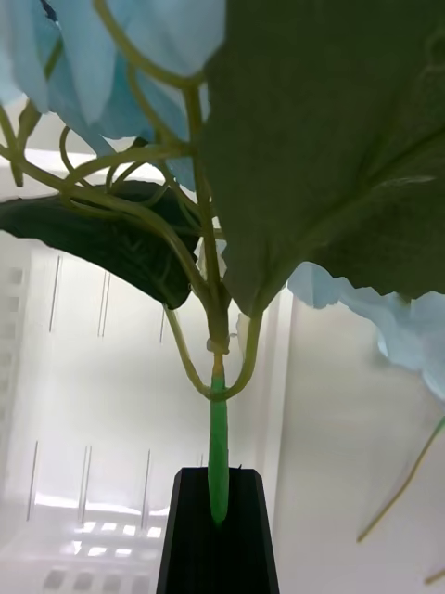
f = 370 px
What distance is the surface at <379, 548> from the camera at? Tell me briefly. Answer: Around 36.3 cm.
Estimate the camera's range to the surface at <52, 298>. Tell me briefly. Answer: Its depth is about 35.5 cm.
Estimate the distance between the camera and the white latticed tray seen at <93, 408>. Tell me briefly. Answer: 35.2 cm, roughly.
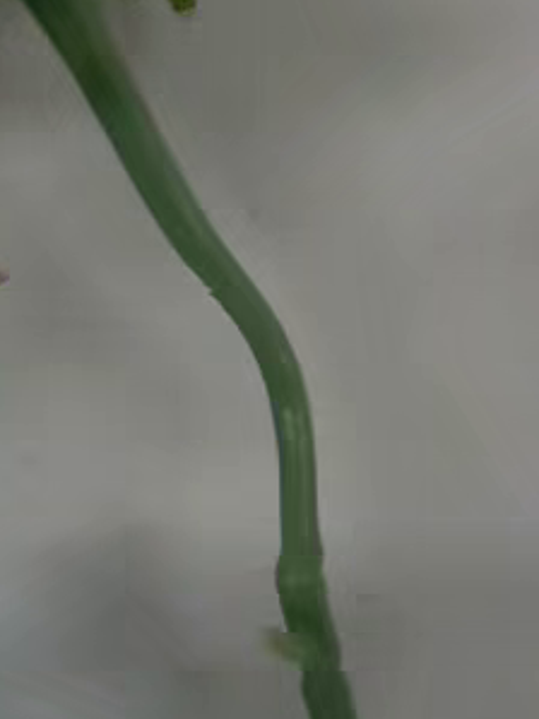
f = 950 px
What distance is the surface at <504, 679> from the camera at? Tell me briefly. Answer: Around 16.1 cm.
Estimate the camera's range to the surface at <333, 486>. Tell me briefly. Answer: Its depth is about 14.6 cm.
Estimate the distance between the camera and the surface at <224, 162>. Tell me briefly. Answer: 12.7 cm, roughly.
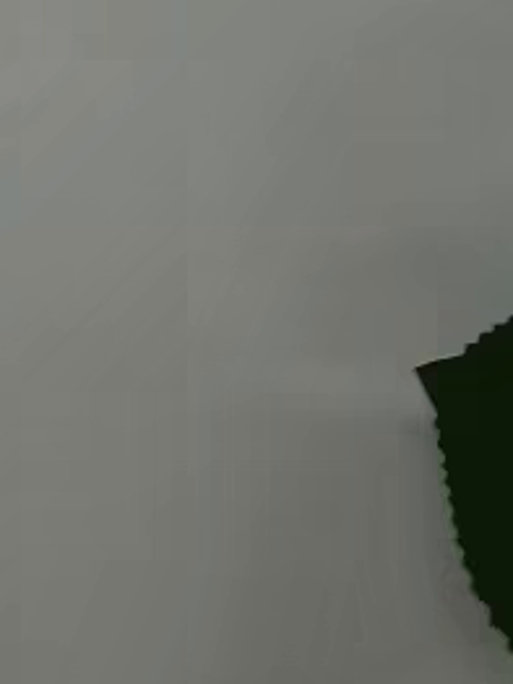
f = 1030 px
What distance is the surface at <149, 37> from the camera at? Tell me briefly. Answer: Around 24.6 cm.
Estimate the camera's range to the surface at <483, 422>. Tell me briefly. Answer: Its depth is about 25.0 cm.
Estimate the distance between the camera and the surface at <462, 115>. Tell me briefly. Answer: 25.4 cm, roughly.
